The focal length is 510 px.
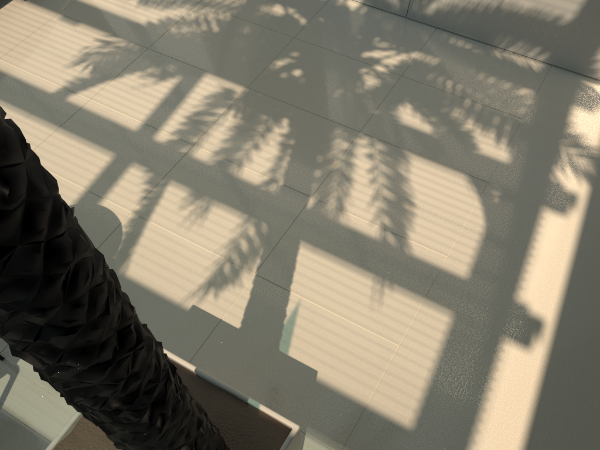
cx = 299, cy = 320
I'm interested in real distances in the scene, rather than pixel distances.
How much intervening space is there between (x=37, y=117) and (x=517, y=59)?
4.35m

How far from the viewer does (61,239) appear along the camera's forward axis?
847 millimetres

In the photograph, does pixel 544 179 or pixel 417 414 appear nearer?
pixel 417 414

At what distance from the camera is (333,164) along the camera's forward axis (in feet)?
13.6

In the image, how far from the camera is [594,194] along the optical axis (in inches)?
156

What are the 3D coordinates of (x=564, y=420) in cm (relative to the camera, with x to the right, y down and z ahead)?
(162, 62, 313)

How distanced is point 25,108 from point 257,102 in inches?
80.5

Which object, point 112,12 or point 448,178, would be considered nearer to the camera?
point 448,178

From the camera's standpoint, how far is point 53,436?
313 centimetres

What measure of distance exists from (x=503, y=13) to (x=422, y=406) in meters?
3.75

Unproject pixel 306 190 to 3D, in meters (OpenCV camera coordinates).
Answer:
(0.05, -1.02, 4.02)

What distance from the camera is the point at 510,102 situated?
14.6 ft

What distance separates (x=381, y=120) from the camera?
4372 millimetres

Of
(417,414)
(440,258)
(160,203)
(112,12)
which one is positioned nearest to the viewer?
(417,414)

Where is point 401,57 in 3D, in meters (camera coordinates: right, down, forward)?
(0.94, -2.44, 4.76)

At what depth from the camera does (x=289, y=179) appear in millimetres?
4075

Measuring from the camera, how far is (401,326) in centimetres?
345

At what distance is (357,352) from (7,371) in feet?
7.51

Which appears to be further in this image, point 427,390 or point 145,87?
point 145,87

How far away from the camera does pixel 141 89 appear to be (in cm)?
460

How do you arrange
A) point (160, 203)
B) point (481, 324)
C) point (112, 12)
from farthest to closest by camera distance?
1. point (112, 12)
2. point (160, 203)
3. point (481, 324)

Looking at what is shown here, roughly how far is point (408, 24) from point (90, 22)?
3.14 m

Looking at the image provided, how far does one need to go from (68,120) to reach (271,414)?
3453 mm
